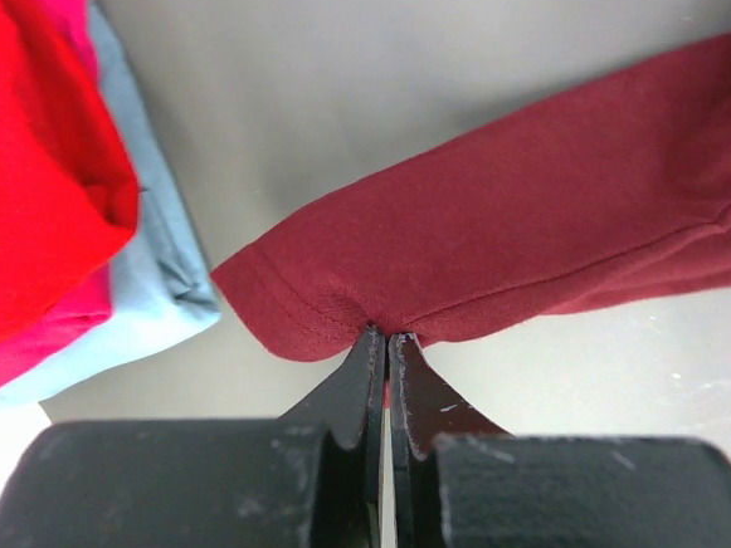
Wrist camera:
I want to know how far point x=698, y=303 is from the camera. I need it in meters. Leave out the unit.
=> 0.293
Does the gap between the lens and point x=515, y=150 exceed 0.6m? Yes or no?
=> no
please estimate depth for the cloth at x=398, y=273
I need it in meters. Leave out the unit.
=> 0.202
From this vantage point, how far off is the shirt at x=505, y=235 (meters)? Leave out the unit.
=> 0.231
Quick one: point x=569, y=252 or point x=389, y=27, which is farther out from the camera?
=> point x=389, y=27
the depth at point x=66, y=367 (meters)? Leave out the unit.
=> 0.305
